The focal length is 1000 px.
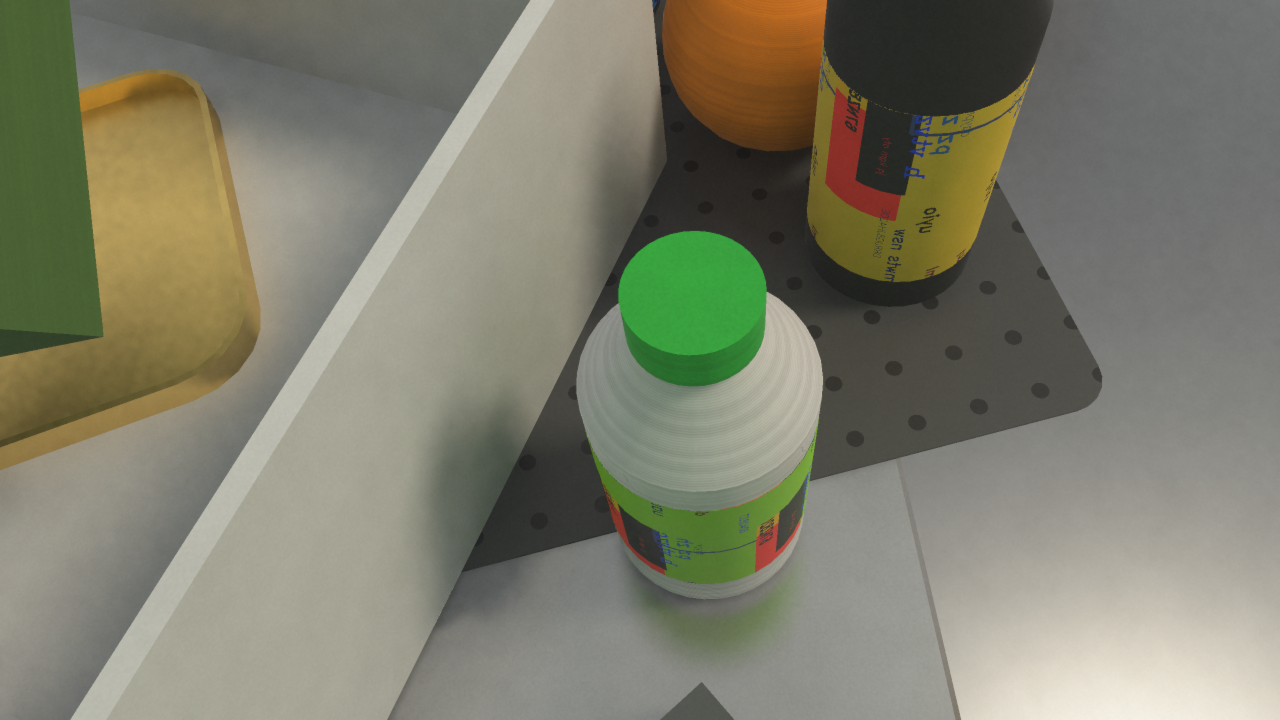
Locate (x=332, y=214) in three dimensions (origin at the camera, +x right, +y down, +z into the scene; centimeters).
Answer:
(-11.4, -5.4, 37.2)

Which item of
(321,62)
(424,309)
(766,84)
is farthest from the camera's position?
(321,62)

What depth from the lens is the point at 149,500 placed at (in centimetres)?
32.0

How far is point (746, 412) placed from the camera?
0.701 ft

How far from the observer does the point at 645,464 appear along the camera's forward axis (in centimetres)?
22.1

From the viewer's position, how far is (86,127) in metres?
0.401

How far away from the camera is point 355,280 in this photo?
0.690 feet

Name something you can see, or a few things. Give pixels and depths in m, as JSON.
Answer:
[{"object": "bottle", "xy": [702, 416], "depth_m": 0.212}]

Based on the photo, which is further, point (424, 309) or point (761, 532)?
point (761, 532)

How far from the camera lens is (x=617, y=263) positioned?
1.160ft

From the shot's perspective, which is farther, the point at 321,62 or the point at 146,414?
the point at 321,62

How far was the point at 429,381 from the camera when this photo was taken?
0.245m

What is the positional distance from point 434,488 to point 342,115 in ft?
0.639

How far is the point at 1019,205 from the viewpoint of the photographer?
1412mm

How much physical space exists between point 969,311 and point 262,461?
23.2cm

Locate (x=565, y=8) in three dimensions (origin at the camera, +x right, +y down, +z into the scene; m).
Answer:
(-0.019, -0.089, 0.254)

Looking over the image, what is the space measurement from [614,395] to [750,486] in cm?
3.6

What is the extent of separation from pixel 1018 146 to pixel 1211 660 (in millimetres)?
741
